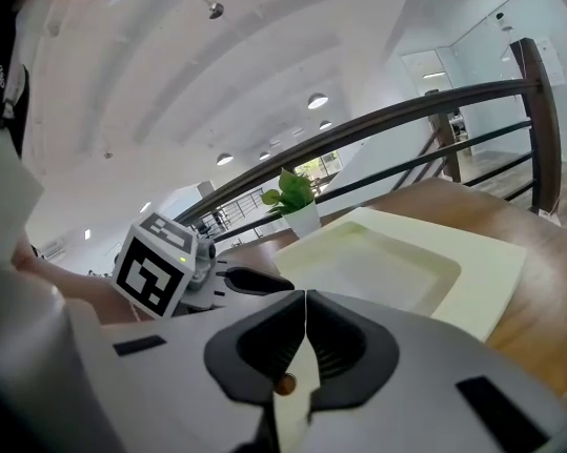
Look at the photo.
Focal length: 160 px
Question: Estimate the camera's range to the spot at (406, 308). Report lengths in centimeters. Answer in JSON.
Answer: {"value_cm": 14.1}

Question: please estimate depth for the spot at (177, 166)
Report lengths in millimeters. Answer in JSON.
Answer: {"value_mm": 4455}

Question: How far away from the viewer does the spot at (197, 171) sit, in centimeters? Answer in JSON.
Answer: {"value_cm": 492.7}

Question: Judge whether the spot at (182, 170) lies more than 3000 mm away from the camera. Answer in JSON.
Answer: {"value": true}

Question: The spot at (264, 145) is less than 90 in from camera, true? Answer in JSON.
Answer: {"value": false}

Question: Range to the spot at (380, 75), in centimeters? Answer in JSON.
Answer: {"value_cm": 191.9}

